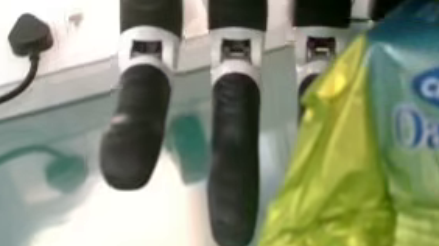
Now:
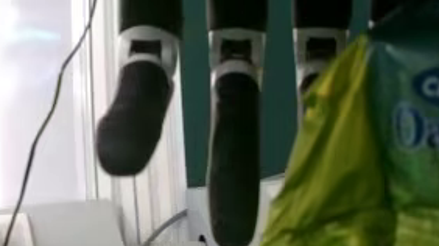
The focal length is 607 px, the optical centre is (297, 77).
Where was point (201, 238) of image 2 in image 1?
out of view
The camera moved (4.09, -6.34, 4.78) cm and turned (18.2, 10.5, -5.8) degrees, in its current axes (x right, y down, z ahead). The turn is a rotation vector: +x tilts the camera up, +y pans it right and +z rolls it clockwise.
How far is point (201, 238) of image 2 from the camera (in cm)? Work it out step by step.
Match in image 1: out of view, so can't triangulate
Estimated depth ≈ 56.6 cm
